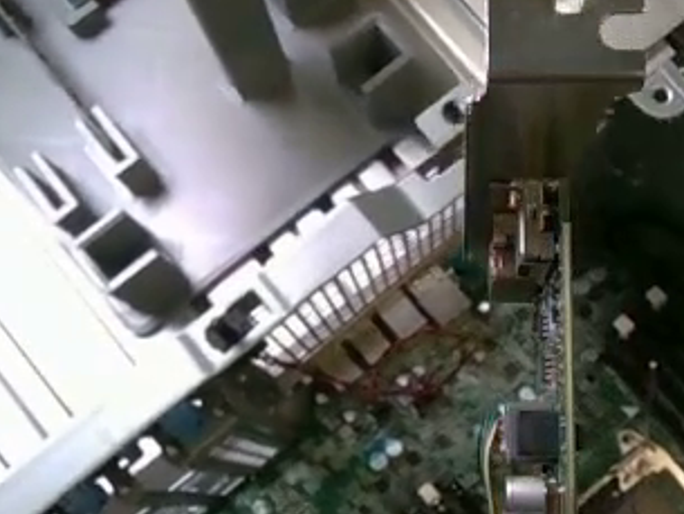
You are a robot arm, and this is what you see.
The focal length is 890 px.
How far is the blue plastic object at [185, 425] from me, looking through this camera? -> 289 millimetres
